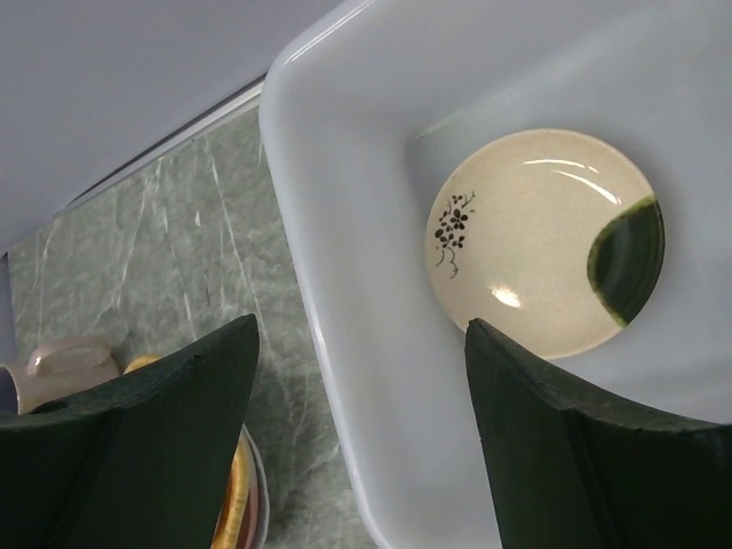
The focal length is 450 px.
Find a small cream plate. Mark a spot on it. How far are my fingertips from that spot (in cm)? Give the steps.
Where the fingertips would meet: pixel (358, 328), depth ~ 14.9 cm
Small cream plate: pixel (544, 243), depth ~ 30.9 cm
Forward = object depth - fingertip depth = 30.9 - 14.9 = 16.0 cm
Right of the fingertips ~ 12.3 cm
Down from the fingertips ~ -3.8 cm
Distance = sqrt(forward**2 + right**2 + down**2) = sqrt(16.0**2 + 12.3**2 + (-3.8)**2) = 20.5 cm
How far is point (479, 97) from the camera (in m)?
0.330
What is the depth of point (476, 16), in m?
0.257
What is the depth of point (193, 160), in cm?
50.8
